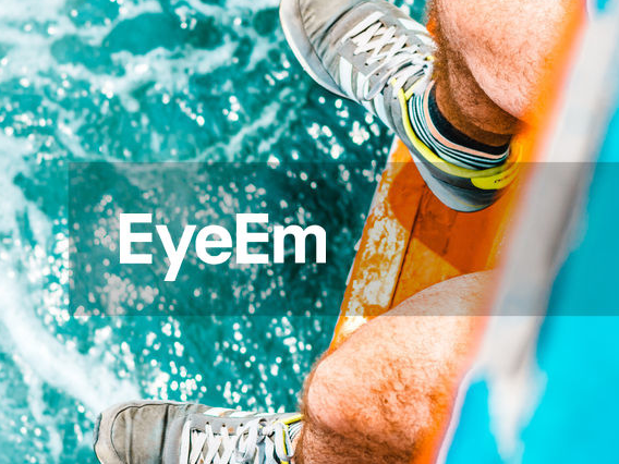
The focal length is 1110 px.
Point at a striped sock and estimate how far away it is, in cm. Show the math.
Location: (449, 135)
Edge pixels: (408, 104), (493, 167)
Span in the image = √((493 − 408)² + (167 − 104)²) = 106 px
Actual span ≈ 9.8 cm
Distance from the camera = focal length × actual span / span in the image = 1110 × 9.8 / 106 = 102.6 cm
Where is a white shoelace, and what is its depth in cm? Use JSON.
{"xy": [234, 449], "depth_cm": 107.2}
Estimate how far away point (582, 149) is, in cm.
49.9
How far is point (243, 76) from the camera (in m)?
1.371
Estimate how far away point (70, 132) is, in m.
1.360
